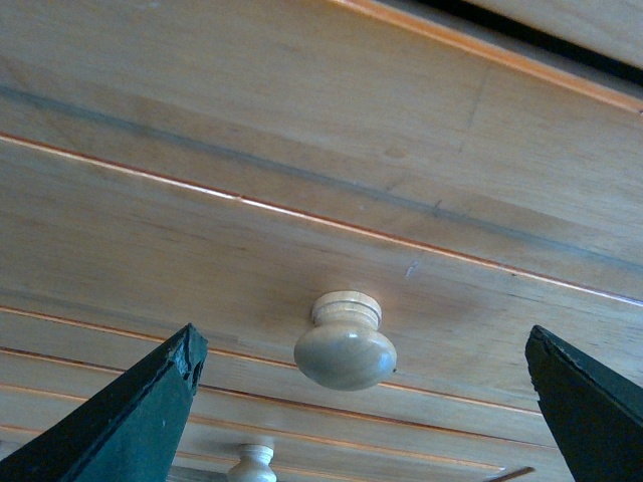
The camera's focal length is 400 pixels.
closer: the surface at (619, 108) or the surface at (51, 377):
the surface at (619, 108)
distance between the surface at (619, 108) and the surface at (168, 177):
3.2 inches
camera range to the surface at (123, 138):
2.9 inches
